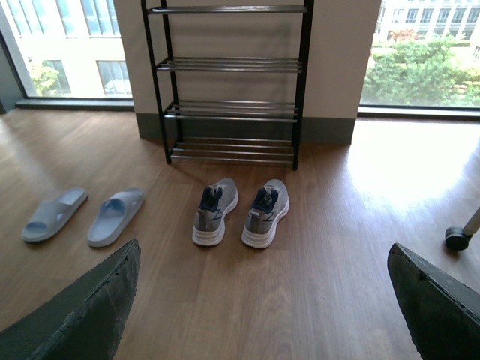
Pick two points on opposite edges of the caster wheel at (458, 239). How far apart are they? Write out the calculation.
True size ≈ 6.2 cm
Endpoints: (458, 228), (458, 250)
Size in pixels = 250 − 228 = 22 px
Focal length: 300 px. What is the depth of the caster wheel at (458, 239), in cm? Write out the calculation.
Distance from the camera = focal length × true size / size in pixels = 300 × 6.2 / 22 = 84.5 cm
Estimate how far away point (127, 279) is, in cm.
8.8
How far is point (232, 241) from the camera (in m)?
0.827
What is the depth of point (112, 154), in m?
1.275
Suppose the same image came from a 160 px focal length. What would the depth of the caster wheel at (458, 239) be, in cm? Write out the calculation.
Distance from the camera = focal length × true size / size in pixels = 160 × 6.2 / 22 = 45.1 cm
